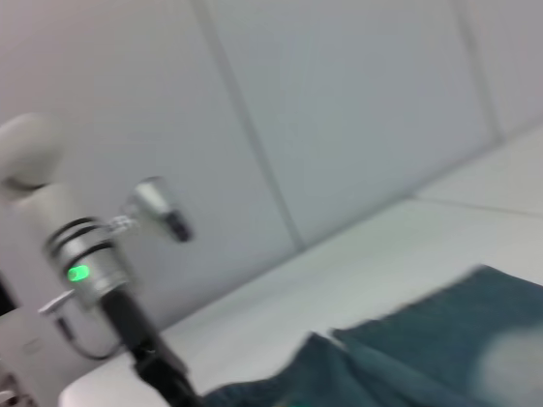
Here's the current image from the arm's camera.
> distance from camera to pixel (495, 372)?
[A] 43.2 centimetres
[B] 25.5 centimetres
A
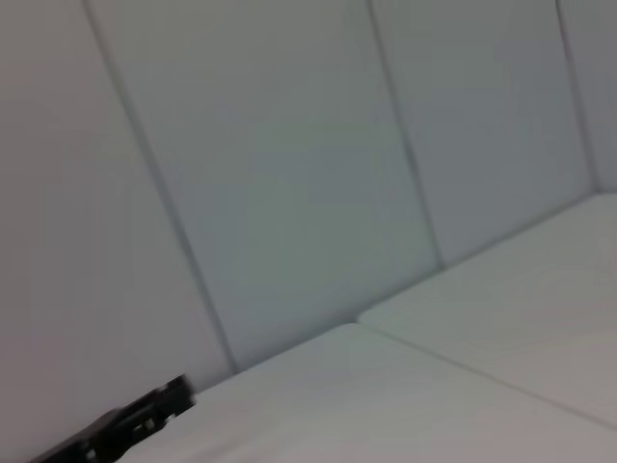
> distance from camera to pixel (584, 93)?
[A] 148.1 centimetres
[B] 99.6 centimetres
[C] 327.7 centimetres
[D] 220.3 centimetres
B
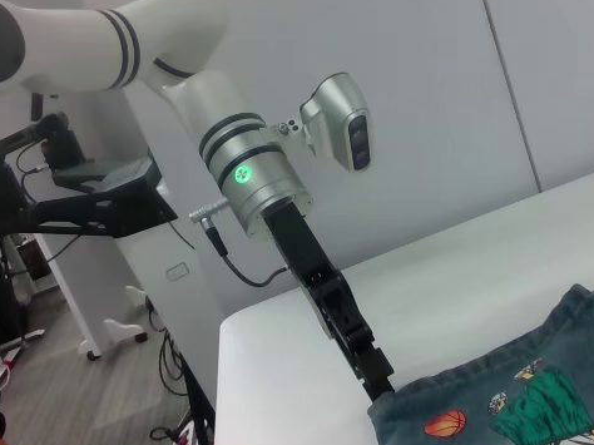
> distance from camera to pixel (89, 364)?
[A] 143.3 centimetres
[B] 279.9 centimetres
B
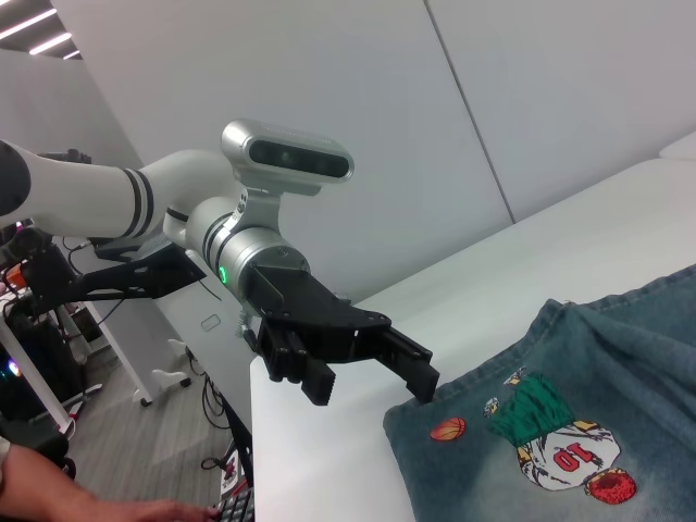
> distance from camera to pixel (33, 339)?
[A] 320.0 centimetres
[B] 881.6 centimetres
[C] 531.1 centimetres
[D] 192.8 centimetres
A
